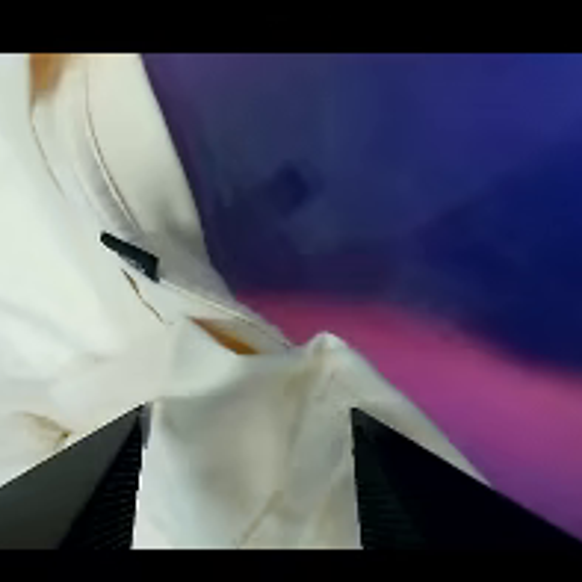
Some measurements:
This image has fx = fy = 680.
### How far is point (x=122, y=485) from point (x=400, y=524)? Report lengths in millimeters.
Approximately 59 millimeters

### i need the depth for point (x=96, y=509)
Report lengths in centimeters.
Approximately 12.4 centimeters

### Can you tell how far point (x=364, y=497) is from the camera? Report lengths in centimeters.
Approximately 15.4 centimeters

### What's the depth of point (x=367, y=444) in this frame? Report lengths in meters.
Approximately 0.150 meters

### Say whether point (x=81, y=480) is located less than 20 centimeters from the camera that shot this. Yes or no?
Yes

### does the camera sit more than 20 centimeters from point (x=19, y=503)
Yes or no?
No

